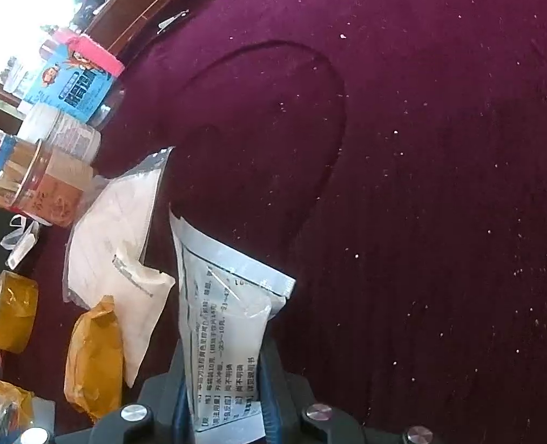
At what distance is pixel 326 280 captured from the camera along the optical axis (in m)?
0.130

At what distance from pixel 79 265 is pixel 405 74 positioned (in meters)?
0.280

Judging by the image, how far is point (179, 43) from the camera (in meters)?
0.360

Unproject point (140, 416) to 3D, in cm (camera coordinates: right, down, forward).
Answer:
(-3.1, 4.6, 6.5)

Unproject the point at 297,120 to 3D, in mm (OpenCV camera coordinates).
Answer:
(14, -57, 181)

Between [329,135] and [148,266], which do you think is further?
[148,266]

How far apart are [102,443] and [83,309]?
221mm

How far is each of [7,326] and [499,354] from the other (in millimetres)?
444

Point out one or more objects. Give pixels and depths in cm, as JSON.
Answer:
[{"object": "maroon tablecloth", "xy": [471, 168], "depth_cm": 11.3}, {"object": "white printed sachet", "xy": [225, 347], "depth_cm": 9.2}]

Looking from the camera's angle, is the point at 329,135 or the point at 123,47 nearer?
the point at 329,135

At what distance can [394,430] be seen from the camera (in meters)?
0.090

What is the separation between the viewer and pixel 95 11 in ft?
2.857

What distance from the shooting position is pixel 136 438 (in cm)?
6.1

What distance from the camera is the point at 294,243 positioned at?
14.7cm

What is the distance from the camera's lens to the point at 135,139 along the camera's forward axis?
304mm

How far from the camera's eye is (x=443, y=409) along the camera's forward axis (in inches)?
3.32

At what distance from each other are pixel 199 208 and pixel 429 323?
0.143 m

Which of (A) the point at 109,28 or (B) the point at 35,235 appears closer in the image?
(B) the point at 35,235
